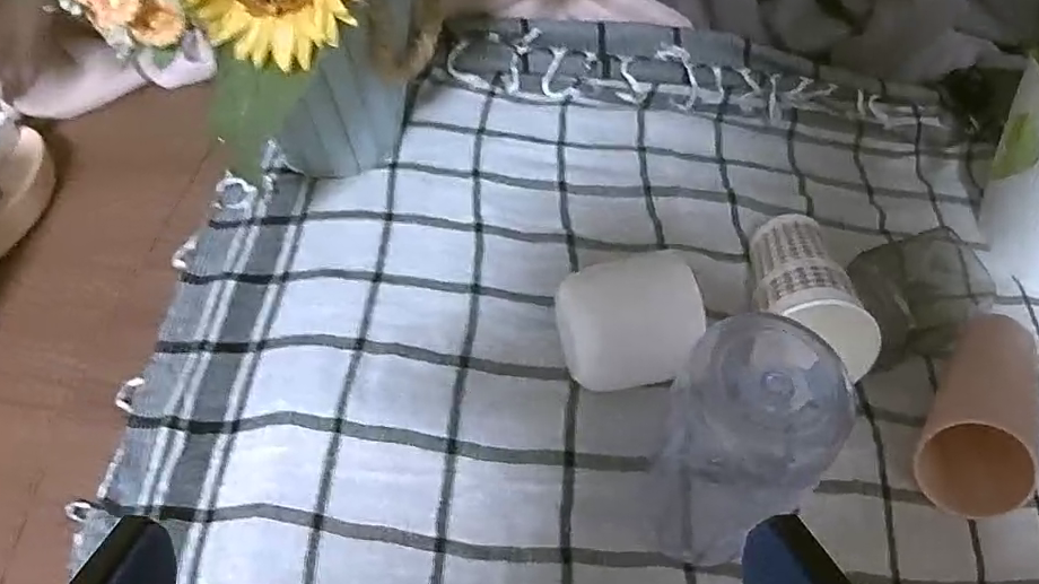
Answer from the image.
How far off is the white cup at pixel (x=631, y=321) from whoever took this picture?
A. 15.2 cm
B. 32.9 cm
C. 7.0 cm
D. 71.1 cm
B
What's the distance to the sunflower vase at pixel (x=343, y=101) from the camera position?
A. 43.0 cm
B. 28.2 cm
A
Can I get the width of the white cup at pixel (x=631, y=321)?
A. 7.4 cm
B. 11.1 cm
A
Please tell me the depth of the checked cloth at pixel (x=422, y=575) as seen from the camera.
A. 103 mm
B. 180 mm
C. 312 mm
C
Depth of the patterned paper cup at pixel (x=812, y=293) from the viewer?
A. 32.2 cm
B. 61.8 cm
A
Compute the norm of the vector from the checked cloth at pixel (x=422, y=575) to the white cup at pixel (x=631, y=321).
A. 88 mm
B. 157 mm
B
